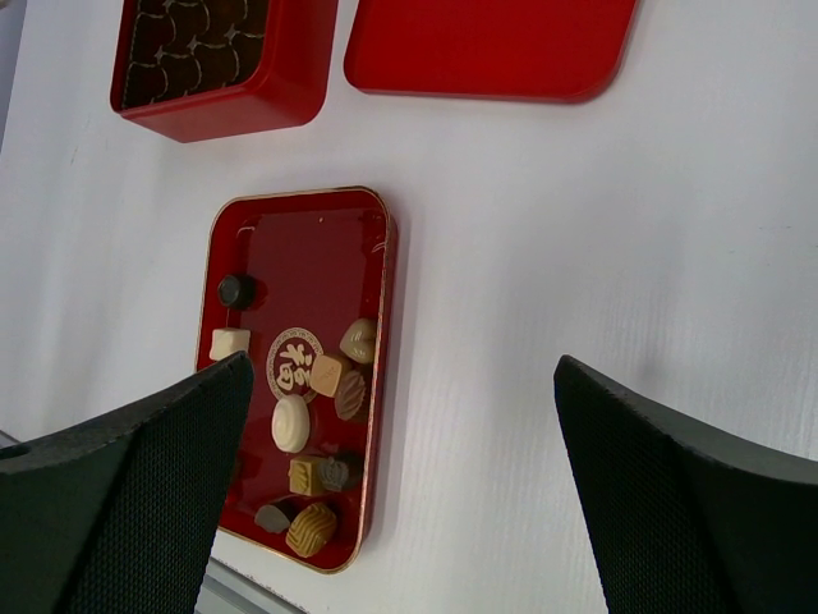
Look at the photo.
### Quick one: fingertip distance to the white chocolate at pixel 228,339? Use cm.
25.6

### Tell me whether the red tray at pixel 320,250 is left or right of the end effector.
left

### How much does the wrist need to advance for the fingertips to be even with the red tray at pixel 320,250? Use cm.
17.3

